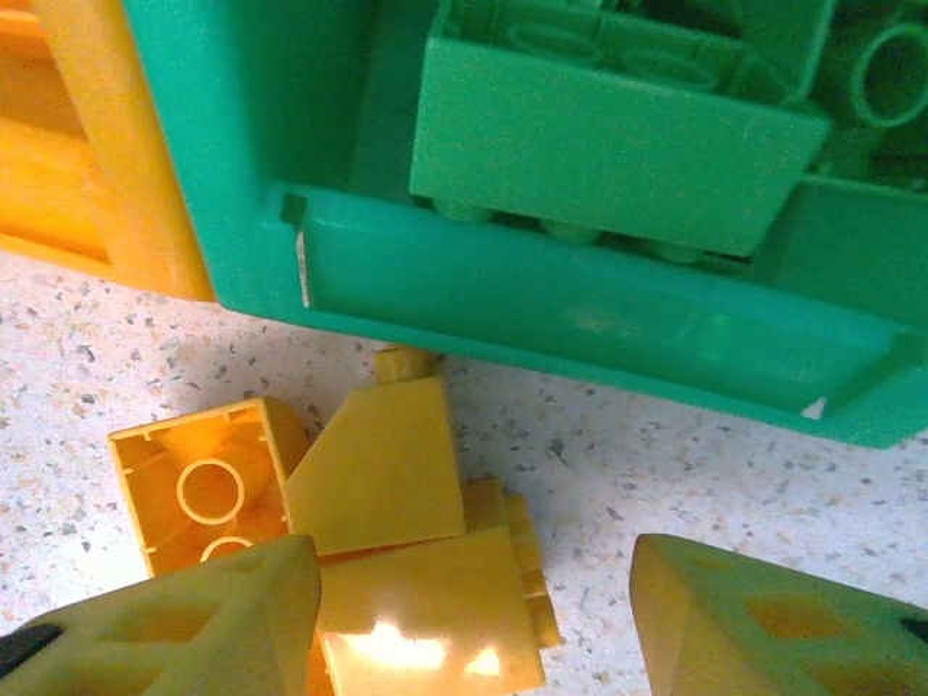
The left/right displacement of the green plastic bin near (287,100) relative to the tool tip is 2.5 centimeters left.
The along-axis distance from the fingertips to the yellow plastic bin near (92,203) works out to 1.5 centimeters.
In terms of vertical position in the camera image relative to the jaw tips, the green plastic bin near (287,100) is further up.
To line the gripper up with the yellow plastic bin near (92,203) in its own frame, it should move 5.6 centimeters left and 5.5 centimeters up.
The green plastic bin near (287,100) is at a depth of 7.5 centimeters.
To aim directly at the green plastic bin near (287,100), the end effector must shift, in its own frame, up.
